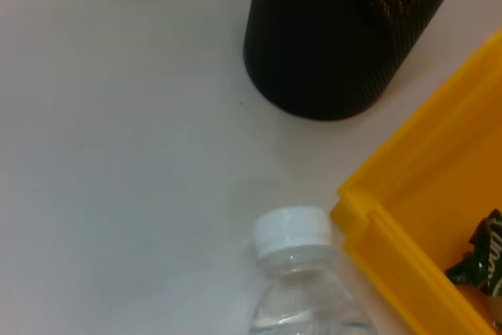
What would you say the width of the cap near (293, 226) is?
1.6 cm
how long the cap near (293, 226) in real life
3.1 cm
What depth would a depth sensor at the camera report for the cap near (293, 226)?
21.7 cm
